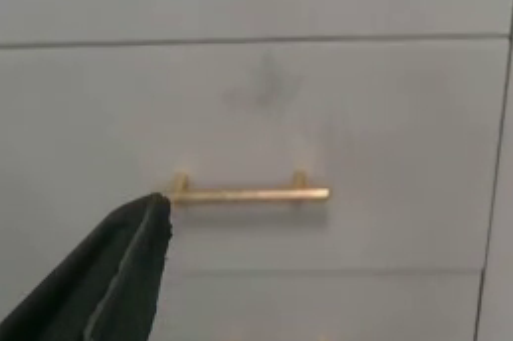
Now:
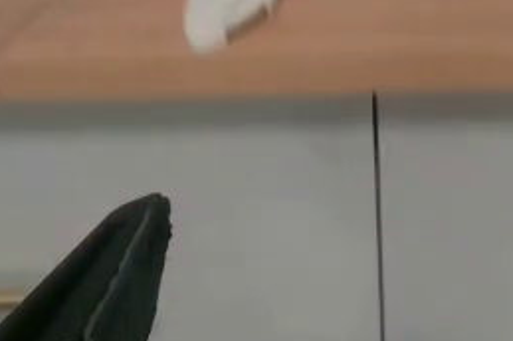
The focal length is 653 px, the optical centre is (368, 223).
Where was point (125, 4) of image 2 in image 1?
out of view
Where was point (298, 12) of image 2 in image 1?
out of view
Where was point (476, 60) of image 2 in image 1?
out of view
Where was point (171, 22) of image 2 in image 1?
out of view
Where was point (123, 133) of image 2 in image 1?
out of view
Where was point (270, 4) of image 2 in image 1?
out of view
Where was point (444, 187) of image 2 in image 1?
out of view
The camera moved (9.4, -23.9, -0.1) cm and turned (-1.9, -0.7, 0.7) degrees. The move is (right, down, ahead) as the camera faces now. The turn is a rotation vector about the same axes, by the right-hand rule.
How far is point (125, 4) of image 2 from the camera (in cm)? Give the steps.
Same point in image 1: out of view, so can't triangulate
Depth by eye ≈ 30.6 cm
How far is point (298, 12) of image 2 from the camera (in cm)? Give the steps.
Same point in image 1: out of view, so can't triangulate
Depth by eye ≈ 29.8 cm
